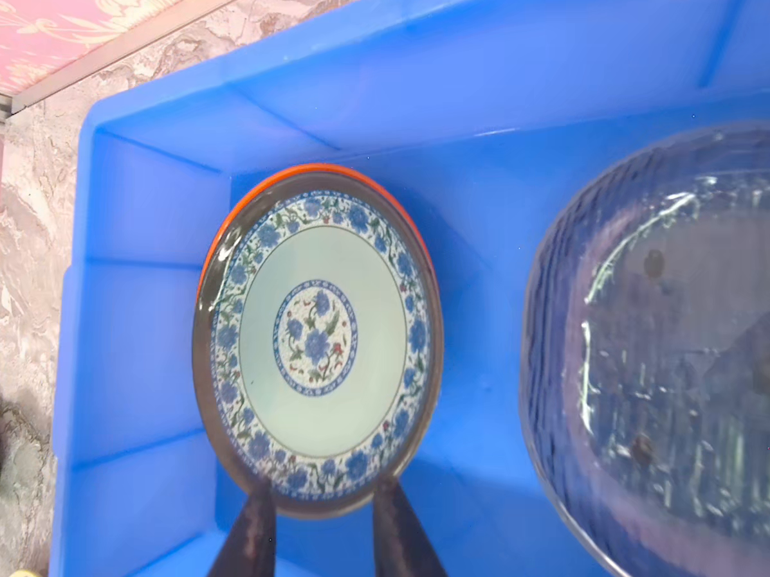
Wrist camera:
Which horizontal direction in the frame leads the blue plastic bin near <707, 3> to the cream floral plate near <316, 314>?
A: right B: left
B

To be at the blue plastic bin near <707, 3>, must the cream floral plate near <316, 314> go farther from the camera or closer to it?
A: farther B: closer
B

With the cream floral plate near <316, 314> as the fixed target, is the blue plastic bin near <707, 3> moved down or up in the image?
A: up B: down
B

